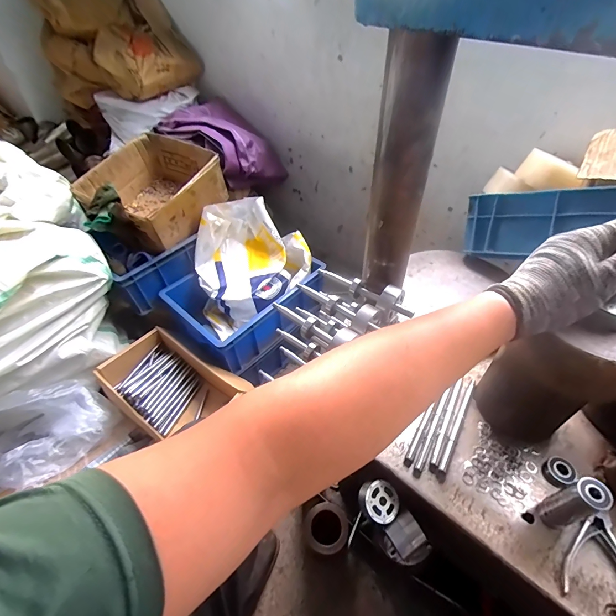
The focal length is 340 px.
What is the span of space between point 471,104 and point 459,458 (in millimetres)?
799

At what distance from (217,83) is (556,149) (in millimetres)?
1125

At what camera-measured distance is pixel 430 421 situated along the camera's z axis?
0.499m

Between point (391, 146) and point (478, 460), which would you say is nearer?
point (391, 146)

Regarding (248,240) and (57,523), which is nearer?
(57,523)

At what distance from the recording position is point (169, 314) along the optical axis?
108.7 cm

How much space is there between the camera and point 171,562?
0.188 metres

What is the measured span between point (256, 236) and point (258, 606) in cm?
90.8

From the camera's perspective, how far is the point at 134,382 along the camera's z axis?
35.52 inches

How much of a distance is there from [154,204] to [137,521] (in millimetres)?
1038

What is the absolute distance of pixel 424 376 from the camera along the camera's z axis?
0.893ft

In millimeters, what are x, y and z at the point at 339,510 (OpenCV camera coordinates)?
(64, 417, 706)

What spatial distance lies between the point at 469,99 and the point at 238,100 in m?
0.820

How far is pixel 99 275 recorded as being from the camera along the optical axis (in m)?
0.831

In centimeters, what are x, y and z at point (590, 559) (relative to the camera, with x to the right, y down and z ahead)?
(32.3, 28.8, 39.3)

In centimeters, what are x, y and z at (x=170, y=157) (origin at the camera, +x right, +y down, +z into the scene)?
(-41.4, -45.4, 103.4)

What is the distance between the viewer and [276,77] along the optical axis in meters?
1.103

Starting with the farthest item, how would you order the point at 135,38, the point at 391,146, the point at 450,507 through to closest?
the point at 135,38 → the point at 450,507 → the point at 391,146

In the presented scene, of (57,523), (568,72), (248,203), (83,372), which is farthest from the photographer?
(248,203)

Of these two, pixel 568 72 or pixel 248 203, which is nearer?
pixel 568 72

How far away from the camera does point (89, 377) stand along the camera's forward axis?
0.870 m

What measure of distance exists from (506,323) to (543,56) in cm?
72.9

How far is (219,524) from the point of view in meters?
0.205
